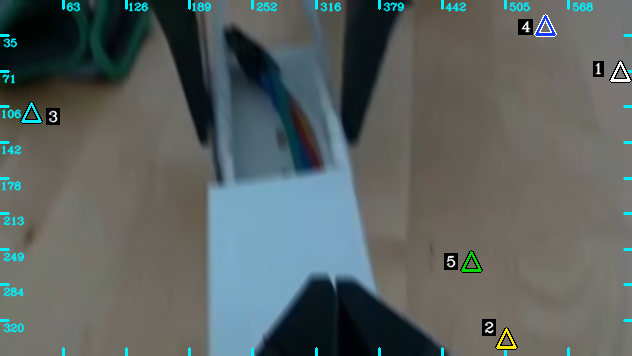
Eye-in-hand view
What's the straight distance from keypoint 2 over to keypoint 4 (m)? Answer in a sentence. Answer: I get 0.186 m.
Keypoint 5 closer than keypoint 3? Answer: Yes
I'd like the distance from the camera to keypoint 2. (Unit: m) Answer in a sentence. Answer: Its depth is about 0.182 m.
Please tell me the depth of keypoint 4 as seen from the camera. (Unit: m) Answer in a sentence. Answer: That's 0.291 m.
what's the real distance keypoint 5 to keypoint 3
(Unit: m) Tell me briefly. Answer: 0.251 m or so.
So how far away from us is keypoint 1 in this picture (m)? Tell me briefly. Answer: 0.264 m from the camera.
